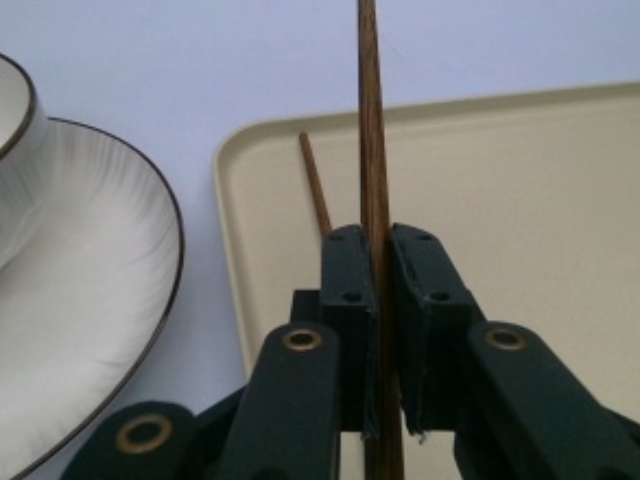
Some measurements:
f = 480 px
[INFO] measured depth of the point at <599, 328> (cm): 19.9
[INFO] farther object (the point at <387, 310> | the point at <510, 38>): point at <510, 38>
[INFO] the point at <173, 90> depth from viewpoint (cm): 29.7
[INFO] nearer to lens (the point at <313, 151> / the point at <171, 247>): point at <171, 247>
